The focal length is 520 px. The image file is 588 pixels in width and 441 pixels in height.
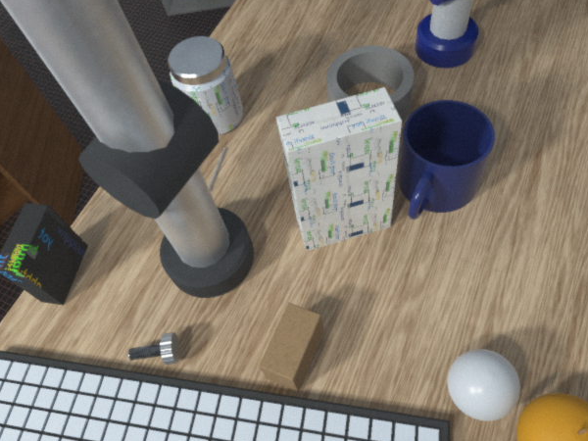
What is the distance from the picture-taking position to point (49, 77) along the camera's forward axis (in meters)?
1.758

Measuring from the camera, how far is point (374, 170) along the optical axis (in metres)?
0.446

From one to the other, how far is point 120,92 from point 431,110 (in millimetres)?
331

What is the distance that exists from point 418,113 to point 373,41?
21.1 cm

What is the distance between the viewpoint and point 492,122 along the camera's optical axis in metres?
0.598

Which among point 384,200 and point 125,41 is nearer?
point 125,41

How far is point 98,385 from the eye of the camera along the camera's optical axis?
474 millimetres

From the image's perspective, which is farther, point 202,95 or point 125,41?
point 202,95

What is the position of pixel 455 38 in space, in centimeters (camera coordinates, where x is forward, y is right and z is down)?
(62.4, 19.5, -22.0)

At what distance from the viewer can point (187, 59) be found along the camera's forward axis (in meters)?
0.560

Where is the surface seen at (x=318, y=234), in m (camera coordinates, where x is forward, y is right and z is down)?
(0.515, 0.024, 0.014)

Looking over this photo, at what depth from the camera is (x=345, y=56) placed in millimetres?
610

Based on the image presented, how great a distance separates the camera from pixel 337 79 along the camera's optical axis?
609 millimetres

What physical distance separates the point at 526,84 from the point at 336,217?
31.4 centimetres

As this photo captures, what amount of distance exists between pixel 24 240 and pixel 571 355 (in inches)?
20.05

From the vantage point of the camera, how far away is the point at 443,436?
42.3 centimetres

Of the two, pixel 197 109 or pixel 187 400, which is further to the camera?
pixel 187 400
